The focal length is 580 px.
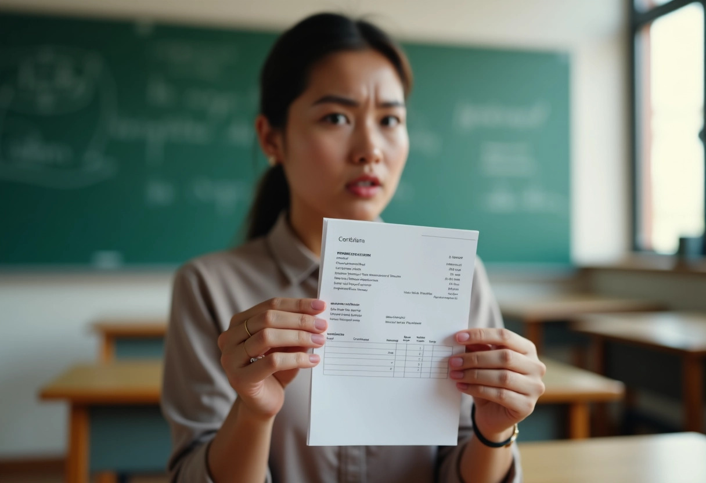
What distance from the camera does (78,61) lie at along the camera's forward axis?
3410mm

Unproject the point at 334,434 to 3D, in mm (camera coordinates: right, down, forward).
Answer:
(-25, 261, 790)

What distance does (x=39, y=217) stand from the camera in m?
3.34

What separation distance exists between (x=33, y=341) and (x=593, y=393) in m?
3.03

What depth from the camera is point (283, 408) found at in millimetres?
1026

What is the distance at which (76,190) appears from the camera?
3400 millimetres

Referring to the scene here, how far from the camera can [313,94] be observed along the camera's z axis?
1093 mm

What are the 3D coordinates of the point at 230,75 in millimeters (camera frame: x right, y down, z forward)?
(-758, -1027, 3609)

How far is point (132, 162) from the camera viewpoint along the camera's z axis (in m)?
3.48

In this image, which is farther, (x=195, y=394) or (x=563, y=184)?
(x=563, y=184)

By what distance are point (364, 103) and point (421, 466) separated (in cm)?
67

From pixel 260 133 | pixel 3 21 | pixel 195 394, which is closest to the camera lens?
pixel 195 394

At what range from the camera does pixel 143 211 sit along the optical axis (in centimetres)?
349

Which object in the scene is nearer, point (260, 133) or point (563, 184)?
point (260, 133)

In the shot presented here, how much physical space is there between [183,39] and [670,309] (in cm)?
332

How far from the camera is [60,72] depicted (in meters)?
3.39

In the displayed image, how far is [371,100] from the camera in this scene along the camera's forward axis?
1.06 meters

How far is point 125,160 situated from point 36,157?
48cm

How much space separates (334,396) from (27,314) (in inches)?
125

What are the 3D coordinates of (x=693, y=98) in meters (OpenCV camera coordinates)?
(2.09, -0.87, 3.58)

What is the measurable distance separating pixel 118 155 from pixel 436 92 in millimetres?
2042

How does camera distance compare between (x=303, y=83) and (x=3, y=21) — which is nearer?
(x=303, y=83)

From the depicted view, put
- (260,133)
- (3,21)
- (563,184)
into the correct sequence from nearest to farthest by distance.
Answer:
1. (260,133)
2. (3,21)
3. (563,184)
